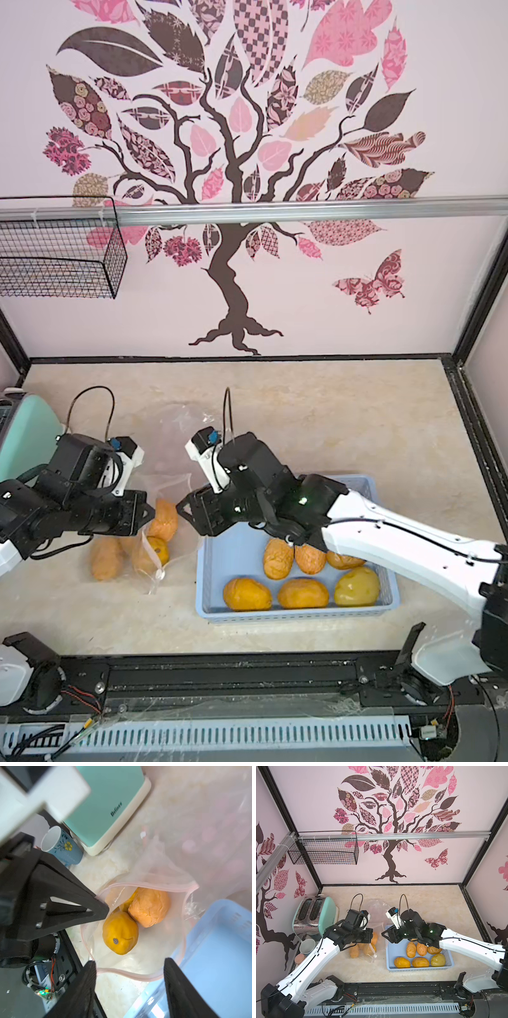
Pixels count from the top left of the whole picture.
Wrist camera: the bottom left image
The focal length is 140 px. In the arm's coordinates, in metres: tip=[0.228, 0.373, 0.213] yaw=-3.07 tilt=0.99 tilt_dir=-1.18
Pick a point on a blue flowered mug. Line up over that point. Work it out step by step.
Blue flowered mug: at (62, 846)
Going straight down, the gripper lands at: (177, 963)
Offset right in the image ~ -0.262 m
Offset up in the image ~ 0.271 m
Image right, in the arm's axes = (cos(yaw), sin(yaw)) = (cos(-3.07), sin(-3.07)) = (-0.997, -0.072)
Image up, in the arm's axes = (-sin(yaw), cos(yaw)) = (0.072, -0.997)
Move = offset right * image right + offset up * image up = -0.262 * (-0.997, -0.072) + 0.271 * (0.072, -0.997) = (0.281, -0.251) m
Goal = tip + move = (0.228, 0.373) + (0.281, -0.251) = (0.509, 0.122) m
Distance to move = sqrt(0.281**2 + (-0.251)**2) = 0.377 m
Lined up to begin with (within 0.02 m)? 0.377 >= 0.02, so no
